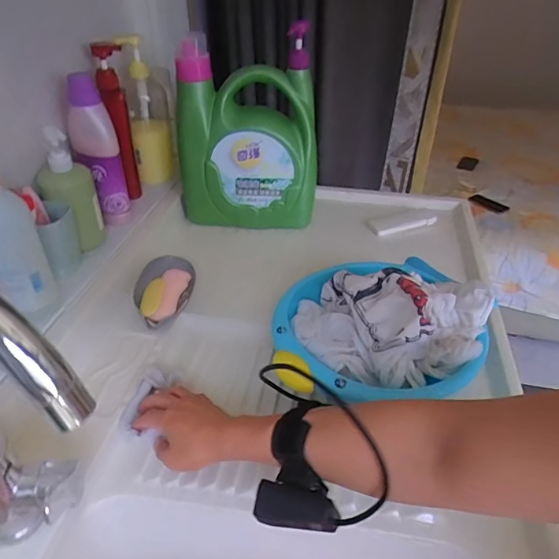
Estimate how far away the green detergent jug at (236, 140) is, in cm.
81.6
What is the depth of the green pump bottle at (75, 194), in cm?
66.2
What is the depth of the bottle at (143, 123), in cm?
85.5
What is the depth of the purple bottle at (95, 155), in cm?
71.2
